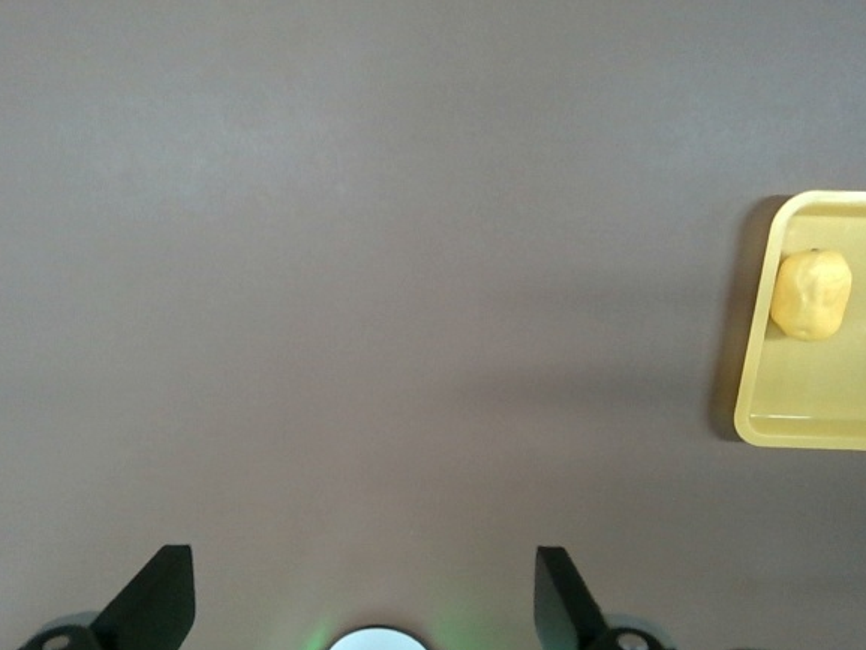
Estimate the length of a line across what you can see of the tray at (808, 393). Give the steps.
Actual size: about 25.7 cm
Edges: (805, 192), (805, 447)
Size in the image = 447 - 192 = 255 px
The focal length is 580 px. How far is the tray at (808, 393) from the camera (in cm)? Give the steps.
Distance from the camera = focal length * actual size / size in the image = 580 * 25.7 / 255 = 58.5 cm
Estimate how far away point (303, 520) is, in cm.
66.0
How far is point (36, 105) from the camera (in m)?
0.553
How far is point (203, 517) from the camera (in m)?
0.664
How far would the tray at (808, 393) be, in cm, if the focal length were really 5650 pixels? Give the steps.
Distance from the camera = focal length * actual size / size in the image = 5650 * 25.7 / 255 = 569.4 cm
